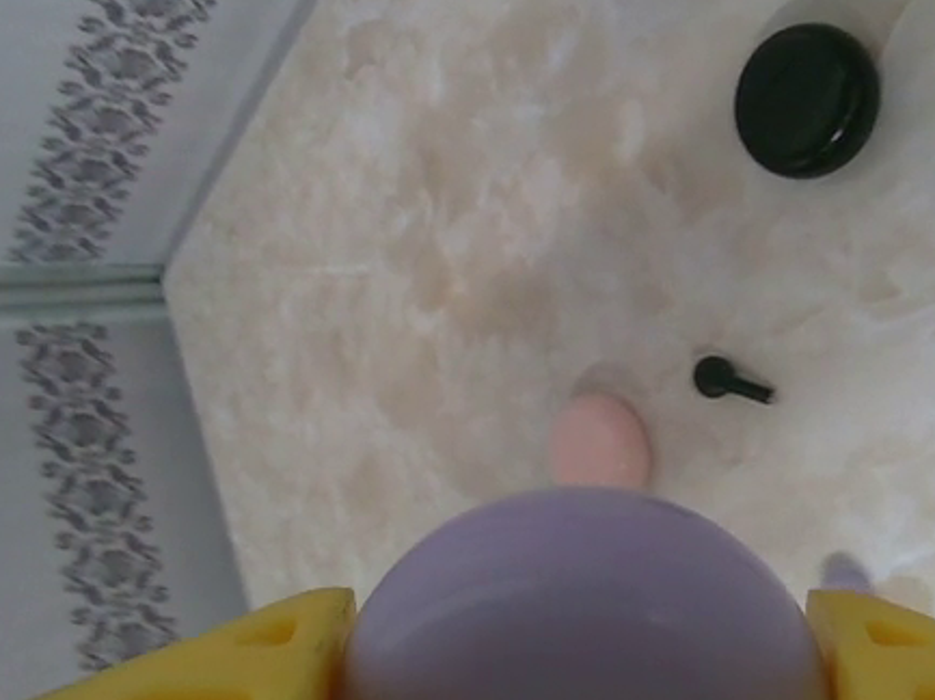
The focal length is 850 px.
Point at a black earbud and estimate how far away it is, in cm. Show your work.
Location: (733, 379)
Endpoints: (693, 375), (757, 380)
Apparent span = sqrt((757 - 693)^2 + (380 - 375)^2) = 64 px
Physical span: about 2.3 cm
Distance = focal length * physical span / apparent span = 850 * 2.3 / 64 = 30.5 cm
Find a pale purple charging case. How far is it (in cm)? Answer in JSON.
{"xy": [579, 698], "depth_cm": 7.3}
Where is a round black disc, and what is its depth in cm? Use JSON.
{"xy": [806, 98], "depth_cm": 26.6}
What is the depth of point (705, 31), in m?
0.315
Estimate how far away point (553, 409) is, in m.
0.389
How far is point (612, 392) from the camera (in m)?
0.361
